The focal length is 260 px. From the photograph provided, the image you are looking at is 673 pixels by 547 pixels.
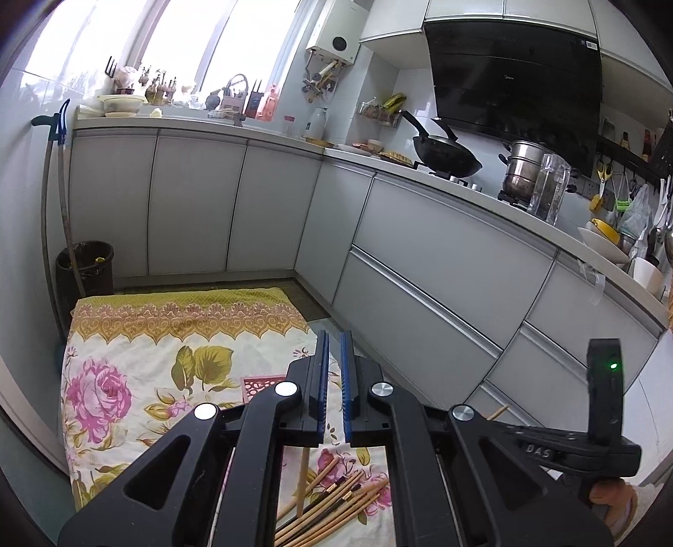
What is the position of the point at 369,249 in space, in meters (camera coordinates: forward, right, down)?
(1.021, 0.133, -0.102)

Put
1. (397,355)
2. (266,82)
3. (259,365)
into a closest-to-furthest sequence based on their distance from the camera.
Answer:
(259,365), (397,355), (266,82)

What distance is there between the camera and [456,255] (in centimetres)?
73.6

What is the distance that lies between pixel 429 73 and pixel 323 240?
4.339ft

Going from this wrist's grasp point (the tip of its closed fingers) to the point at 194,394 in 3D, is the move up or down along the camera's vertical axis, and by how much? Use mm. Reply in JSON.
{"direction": "down", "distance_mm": 177}

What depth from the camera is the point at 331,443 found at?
37.6cm

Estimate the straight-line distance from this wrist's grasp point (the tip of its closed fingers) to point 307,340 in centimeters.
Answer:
50.3

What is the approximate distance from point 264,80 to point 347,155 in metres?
0.985

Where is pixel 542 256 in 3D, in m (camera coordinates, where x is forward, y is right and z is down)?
(0.521, 0.542, -0.049)

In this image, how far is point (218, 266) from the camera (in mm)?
1193

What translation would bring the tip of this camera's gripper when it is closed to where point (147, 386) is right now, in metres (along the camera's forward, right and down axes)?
(0.209, -0.336, 0.164)

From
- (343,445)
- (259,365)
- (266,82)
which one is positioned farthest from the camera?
(266,82)

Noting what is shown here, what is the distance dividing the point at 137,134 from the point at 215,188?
0.441 metres

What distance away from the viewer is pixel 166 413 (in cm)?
31.6

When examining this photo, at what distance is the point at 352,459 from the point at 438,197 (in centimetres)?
75.8

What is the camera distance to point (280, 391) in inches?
3.00

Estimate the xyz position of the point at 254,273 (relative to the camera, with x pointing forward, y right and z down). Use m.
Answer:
(1.349, -0.442, -0.009)

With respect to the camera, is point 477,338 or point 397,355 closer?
point 477,338

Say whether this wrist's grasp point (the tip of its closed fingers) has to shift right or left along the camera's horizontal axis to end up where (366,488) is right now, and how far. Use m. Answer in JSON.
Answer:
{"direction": "right", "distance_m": 0.048}

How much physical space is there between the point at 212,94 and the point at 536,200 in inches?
68.31

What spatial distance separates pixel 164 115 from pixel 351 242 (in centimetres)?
131.7

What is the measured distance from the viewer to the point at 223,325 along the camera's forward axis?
562mm

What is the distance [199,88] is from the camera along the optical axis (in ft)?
3.754

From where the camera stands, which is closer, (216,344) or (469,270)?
(216,344)

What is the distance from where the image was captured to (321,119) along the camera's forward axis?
1.512 m

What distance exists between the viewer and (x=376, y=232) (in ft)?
3.248

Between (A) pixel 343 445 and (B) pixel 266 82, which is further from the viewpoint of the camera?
(B) pixel 266 82
